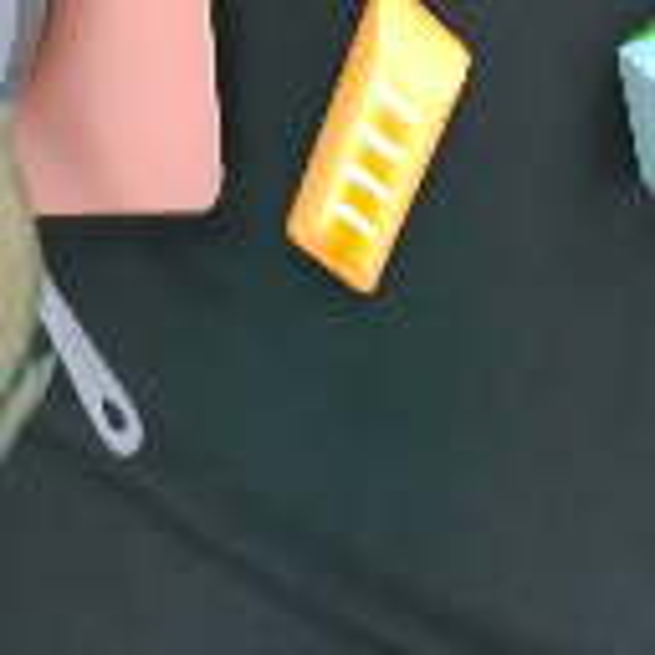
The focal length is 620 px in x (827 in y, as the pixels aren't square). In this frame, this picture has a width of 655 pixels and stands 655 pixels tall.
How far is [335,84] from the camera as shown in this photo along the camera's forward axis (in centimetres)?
28.9

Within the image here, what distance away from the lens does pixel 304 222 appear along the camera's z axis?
0.284 meters

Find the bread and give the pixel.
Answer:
[376,140]

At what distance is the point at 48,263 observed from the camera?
12.28 inches

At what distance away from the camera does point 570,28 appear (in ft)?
0.919

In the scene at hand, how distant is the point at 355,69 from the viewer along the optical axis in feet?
0.888

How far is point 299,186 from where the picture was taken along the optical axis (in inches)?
11.83

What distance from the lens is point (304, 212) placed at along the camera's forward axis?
11.21 inches
